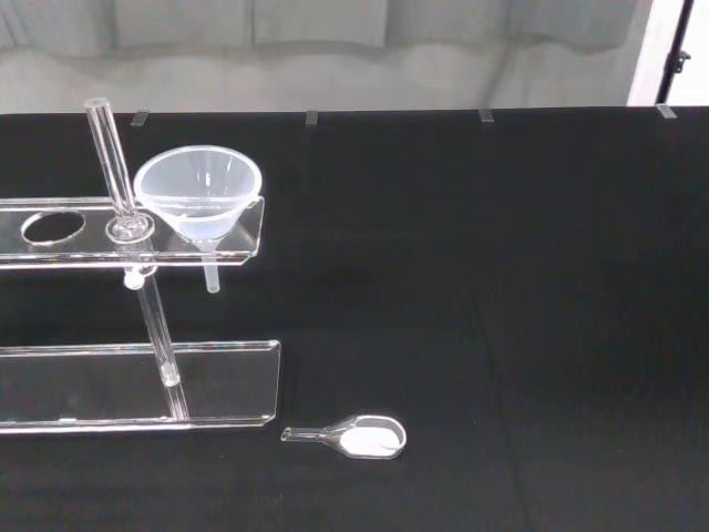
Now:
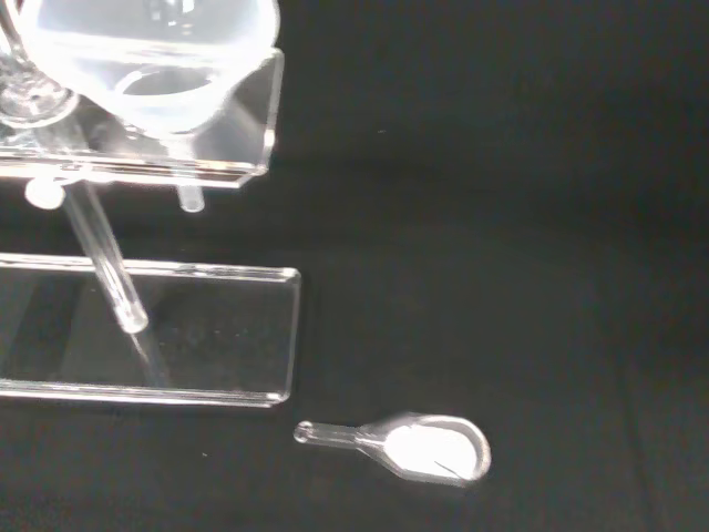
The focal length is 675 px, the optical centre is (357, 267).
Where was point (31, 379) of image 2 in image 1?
[104, 419]
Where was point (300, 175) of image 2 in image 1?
[277, 283]
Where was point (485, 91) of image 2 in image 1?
[402, 223]
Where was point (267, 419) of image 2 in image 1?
[262, 433]
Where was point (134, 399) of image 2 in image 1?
[173, 426]
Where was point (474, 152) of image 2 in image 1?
[395, 261]
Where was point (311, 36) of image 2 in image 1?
[281, 195]
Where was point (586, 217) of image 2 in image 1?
[471, 296]
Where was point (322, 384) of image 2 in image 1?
[297, 408]
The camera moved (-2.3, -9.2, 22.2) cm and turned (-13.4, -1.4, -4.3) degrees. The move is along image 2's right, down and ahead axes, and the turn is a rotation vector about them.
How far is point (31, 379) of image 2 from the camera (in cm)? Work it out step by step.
Same point in image 1: (104, 419)
Lens distortion: small
Without the rotation = (104, 419) rotated by (13.4, 1.4, 4.3) degrees = (123, 240)
Parallax in y = 240 - 379 = -139 px
Pixels from centre = 240 - 267 = -27 px
Depth = (focal length * move down - pixels from centre * move ahead) / parallax = (675 * (-9.2) - (-27) * 22.2) / (-139) = (-6210 - (-599.4)) / (-139) = -5610.6 / (-139) = 40.4 cm
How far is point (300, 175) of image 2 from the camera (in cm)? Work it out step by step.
Same point in image 1: (277, 283)
Lens distortion: small
Without the rotation = (277, 283) rotated by (13.4, 1.4, 4.3) degrees = (297, 118)
Parallax in y = 118 - 175 = -57 px
Pixels from centre = 118 - 267 = -149 px
Depth = (focal length * move down - pixels from centre * move ahead) / parallax = (675 * (-9.2) - (-149) * 22.2) / (-57) = (-6210 - (-3307.8)) / (-57) = -2902.2 / (-57) = 50.9 cm
